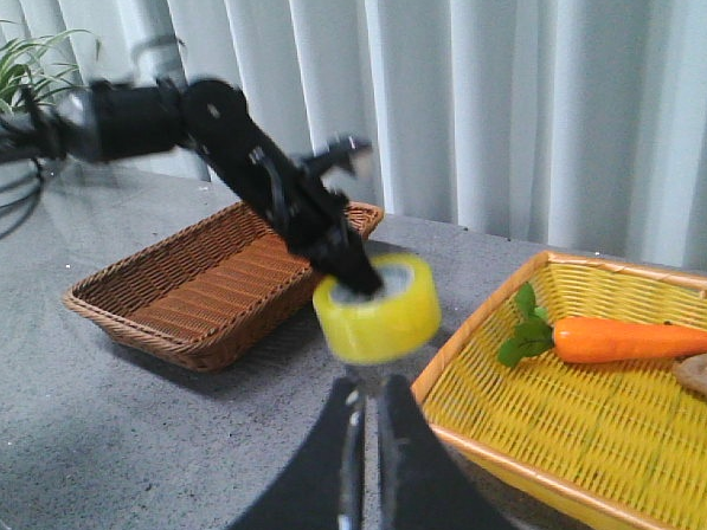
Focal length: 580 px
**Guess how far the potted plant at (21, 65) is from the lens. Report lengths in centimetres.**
130.5 centimetres

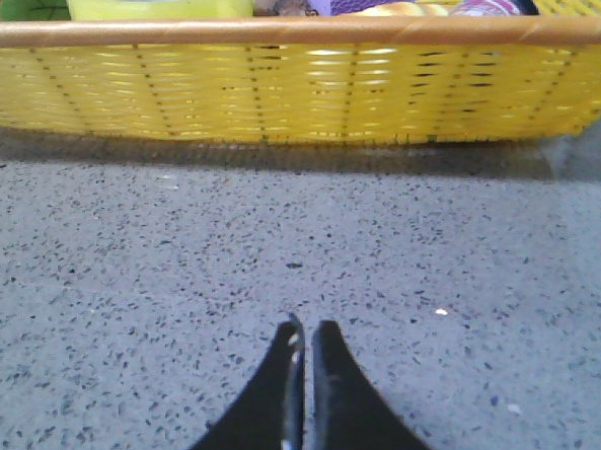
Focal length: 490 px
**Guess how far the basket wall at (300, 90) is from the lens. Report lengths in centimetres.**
21.2 centimetres

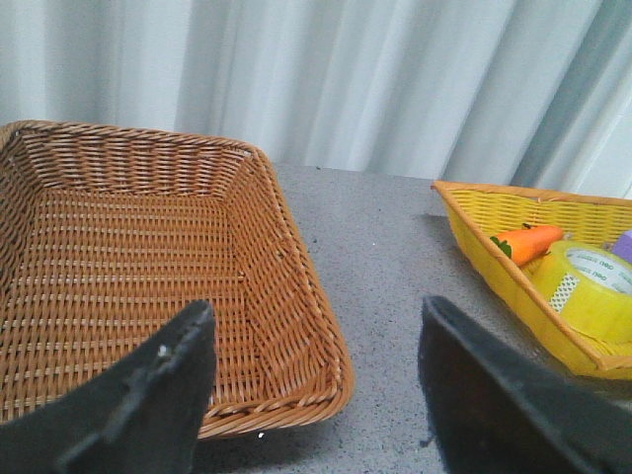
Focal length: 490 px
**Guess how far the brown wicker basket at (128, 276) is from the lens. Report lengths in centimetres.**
38.2 centimetres

